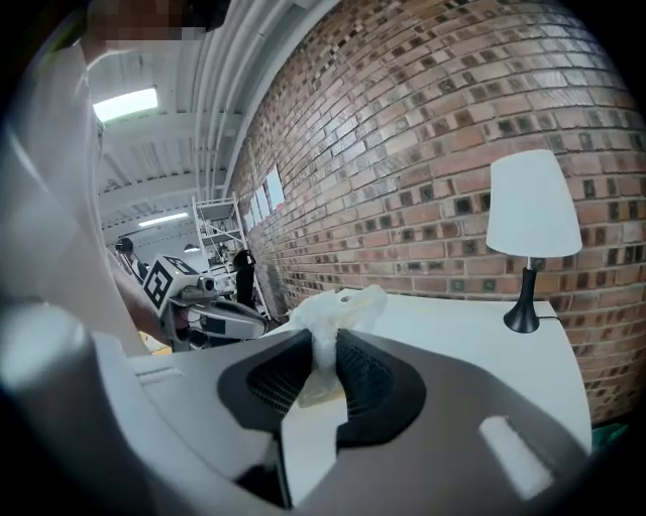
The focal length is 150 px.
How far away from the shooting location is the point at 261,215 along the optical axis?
142.8 centimetres

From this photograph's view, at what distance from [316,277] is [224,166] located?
2.775m

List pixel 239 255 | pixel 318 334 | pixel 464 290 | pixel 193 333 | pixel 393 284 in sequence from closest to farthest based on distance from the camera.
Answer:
pixel 318 334 → pixel 193 333 → pixel 464 290 → pixel 393 284 → pixel 239 255

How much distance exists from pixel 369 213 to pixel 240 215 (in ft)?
7.055

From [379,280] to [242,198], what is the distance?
2.000 meters

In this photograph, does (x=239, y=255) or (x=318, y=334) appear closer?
(x=318, y=334)

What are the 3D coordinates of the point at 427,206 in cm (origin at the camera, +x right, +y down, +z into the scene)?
(32.2, -15.3, 41.2)

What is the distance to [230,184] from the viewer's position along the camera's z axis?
2.298m

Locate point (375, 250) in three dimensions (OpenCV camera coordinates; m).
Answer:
(0.209, -0.017, 0.602)

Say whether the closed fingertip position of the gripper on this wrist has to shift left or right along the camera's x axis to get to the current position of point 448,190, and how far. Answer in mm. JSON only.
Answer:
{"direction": "right", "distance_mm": 368}

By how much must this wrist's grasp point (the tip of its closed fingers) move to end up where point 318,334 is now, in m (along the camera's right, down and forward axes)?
(0.003, 0.004, -0.005)

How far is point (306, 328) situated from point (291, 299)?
138.3 cm

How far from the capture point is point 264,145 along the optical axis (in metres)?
1.067

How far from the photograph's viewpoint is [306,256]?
100.3 cm

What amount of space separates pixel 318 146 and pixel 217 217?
2445mm

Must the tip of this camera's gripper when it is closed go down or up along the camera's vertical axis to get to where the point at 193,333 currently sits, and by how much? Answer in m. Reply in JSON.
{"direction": "down", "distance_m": 0.061}

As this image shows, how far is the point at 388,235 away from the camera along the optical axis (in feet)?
1.788

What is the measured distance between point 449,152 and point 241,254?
4.830ft

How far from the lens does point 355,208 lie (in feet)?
2.037

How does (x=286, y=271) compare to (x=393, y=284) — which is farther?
(x=286, y=271)

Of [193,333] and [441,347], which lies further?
[441,347]

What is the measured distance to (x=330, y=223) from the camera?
75.5 centimetres

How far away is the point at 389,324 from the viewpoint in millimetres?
408

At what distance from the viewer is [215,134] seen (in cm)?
138.3

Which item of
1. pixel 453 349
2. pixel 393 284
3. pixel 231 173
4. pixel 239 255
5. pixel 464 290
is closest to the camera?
pixel 453 349

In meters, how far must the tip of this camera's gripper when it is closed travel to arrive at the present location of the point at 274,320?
2.356

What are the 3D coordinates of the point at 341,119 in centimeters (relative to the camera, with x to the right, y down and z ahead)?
(7.4, -58.8, 52.9)
